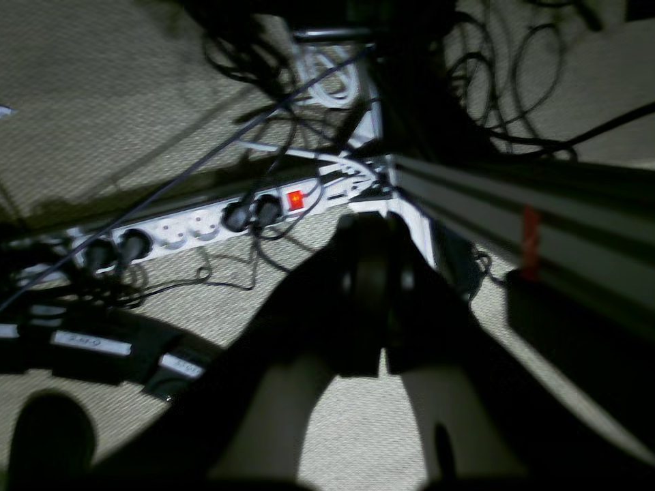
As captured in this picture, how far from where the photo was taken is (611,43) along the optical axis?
1.731 feet

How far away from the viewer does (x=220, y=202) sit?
0.513 metres

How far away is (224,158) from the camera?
526mm

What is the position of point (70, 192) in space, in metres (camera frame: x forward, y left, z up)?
(0.534, 0.342, 0.071)

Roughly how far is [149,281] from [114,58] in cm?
30.0

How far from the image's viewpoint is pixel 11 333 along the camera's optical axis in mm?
555

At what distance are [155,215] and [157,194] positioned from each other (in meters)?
0.031

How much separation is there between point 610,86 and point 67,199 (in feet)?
2.713

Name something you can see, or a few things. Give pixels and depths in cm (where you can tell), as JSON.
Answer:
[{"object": "white power strip", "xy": [196, 228], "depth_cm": 52.4}, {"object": "floor among many black cables", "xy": [488, 75]}, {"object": "long metal rail", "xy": [591, 226]}, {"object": "grey carpet floor", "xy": [93, 88], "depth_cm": 49.7}, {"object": "glowing red switch", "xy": [296, 199], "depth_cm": 51.0}]

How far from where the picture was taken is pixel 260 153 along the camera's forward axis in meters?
0.519

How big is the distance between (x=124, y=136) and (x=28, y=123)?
111mm

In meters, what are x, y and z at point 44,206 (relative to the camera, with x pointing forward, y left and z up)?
(0.535, 0.377, 0.052)

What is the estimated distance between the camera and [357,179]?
49.4 cm

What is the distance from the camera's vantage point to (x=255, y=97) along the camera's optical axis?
19.79 inches

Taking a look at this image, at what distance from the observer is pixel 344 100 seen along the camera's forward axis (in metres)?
0.473
